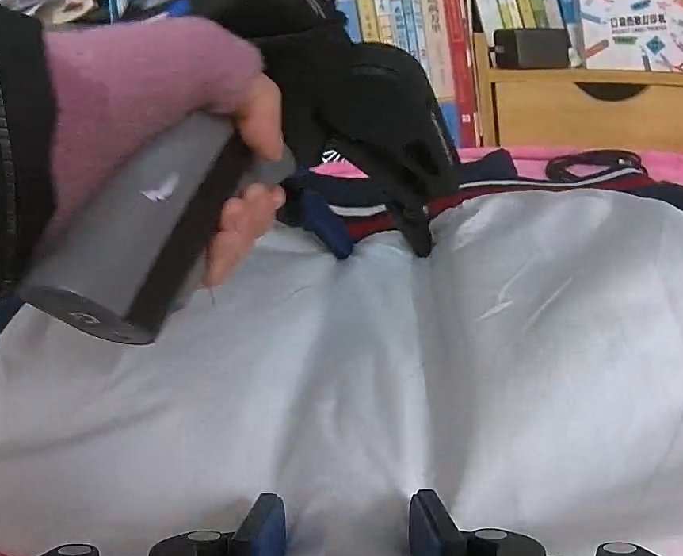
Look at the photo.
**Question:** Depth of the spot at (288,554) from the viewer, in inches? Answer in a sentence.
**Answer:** Along the camera's viewing axis, the spot at (288,554) is 5.8 inches out.

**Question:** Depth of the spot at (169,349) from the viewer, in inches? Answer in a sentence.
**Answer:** Along the camera's viewing axis, the spot at (169,349) is 9.5 inches out.

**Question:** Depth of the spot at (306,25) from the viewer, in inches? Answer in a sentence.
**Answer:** Along the camera's viewing axis, the spot at (306,25) is 7.3 inches out.

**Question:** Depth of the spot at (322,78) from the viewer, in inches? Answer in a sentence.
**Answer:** Along the camera's viewing axis, the spot at (322,78) is 8.4 inches out.

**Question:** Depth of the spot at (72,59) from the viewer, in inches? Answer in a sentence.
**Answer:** Along the camera's viewing axis, the spot at (72,59) is 4.9 inches out.

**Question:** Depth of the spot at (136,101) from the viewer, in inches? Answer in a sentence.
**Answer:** Along the camera's viewing axis, the spot at (136,101) is 5.5 inches out.

